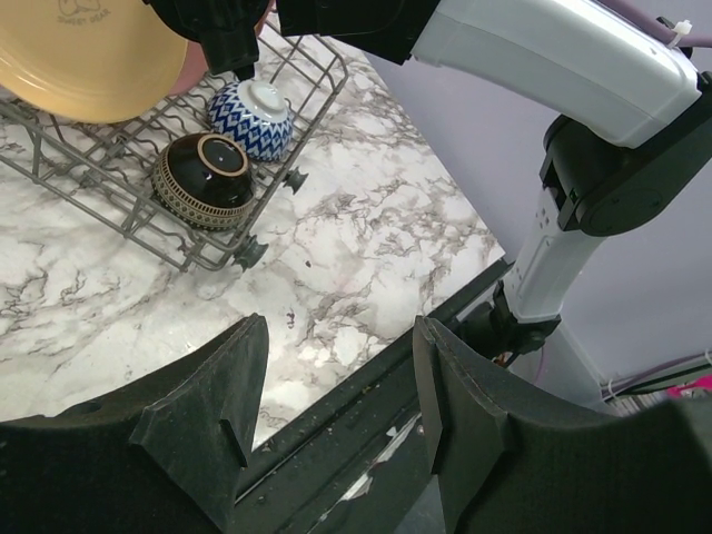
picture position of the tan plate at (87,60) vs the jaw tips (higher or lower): higher
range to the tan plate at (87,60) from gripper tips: 38.3 centimetres
